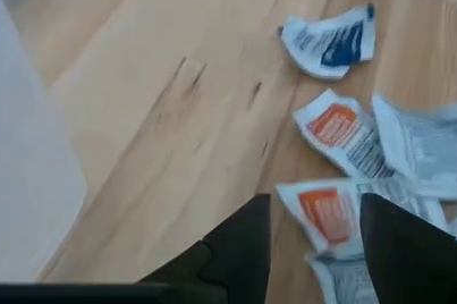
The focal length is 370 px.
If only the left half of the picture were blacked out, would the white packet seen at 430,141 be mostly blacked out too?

no

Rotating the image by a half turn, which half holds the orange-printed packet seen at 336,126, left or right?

left

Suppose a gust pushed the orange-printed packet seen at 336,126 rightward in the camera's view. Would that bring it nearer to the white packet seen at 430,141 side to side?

yes

